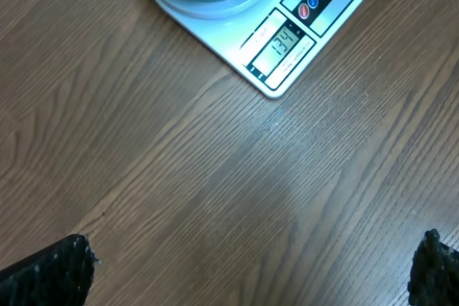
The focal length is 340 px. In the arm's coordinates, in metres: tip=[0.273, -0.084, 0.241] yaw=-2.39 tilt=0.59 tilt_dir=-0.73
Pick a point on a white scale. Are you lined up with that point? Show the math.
White scale: at (269, 28)
Spot straight below the gripper: (270, 201)
Gap right in the image ≈ -0.002 m
Gap up in the image ≈ 0.173 m
Image right, in the arm's axes = (cos(yaw), sin(yaw)) = (cos(-2.39), sin(-2.39)) = (-0.731, -0.683)
Image up, in the arm's axes = (-sin(yaw), cos(yaw)) = (0.683, -0.731)
Move = gap right × image right + gap up × image up = -0.002 × (-0.731, -0.683) + 0.173 × (0.683, -0.731) = (0.120, -0.125) m
Goal = tip + move = (0.273, -0.084) + (0.120, -0.125) = (0.393, -0.209) m
Length of the move = √(0.120² + (-0.125)²) = 0.173 m
Lined up (within 0.02 m)? 0.173 ≥ 0.02, so no
